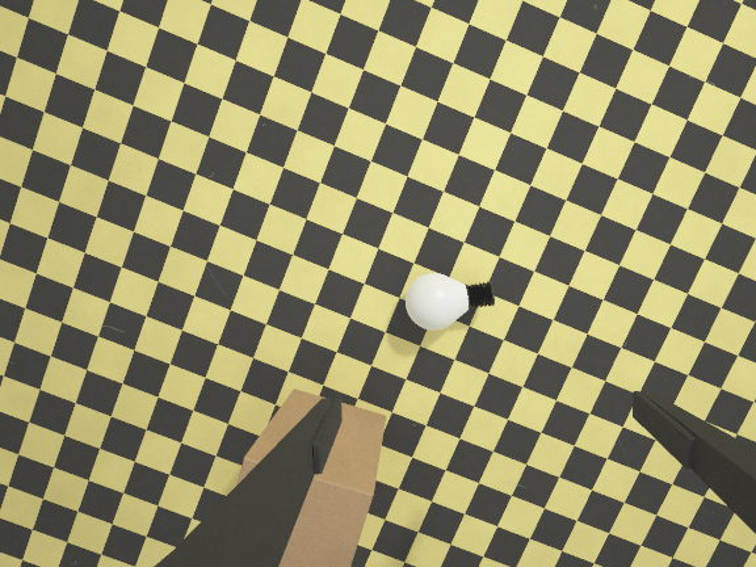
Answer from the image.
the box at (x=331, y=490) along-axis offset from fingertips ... 55 mm
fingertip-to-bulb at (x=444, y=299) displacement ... 9 mm to the left, 14 mm up and 99 mm forward
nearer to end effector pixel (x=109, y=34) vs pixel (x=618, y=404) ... pixel (x=618, y=404)
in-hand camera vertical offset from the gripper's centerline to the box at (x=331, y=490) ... 77 mm down
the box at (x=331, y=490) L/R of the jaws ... left
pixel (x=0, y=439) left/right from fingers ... 333 mm to the left
